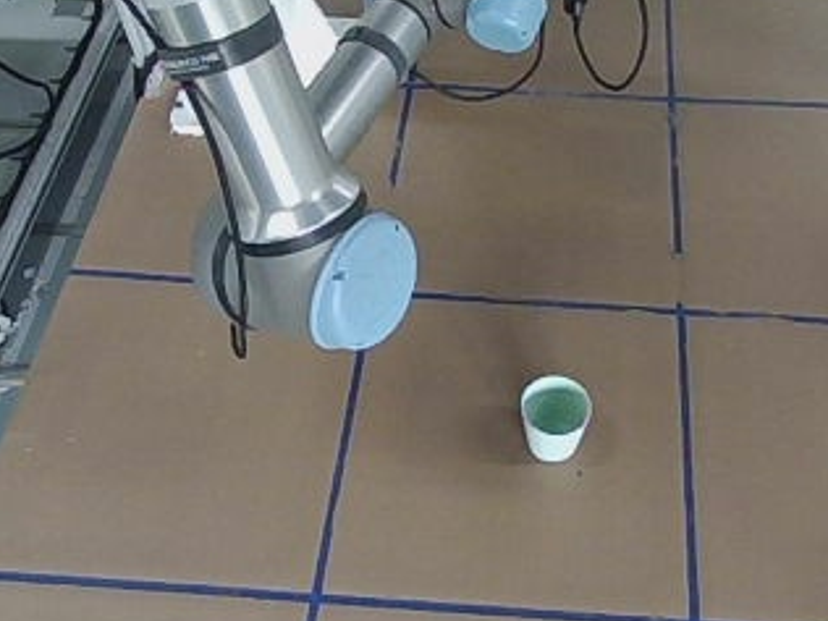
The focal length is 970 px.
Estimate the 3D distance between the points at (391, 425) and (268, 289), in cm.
38.0
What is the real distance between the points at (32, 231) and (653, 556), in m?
1.869
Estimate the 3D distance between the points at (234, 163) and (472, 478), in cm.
49.6
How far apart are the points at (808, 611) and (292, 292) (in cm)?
63.3
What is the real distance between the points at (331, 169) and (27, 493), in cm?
59.5
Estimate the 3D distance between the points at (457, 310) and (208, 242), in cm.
43.6
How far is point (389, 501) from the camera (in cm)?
108.7
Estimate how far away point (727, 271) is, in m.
1.276
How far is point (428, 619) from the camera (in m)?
1.010
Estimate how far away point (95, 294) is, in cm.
125.3
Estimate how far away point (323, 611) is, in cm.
101.4
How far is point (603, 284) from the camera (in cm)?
126.2
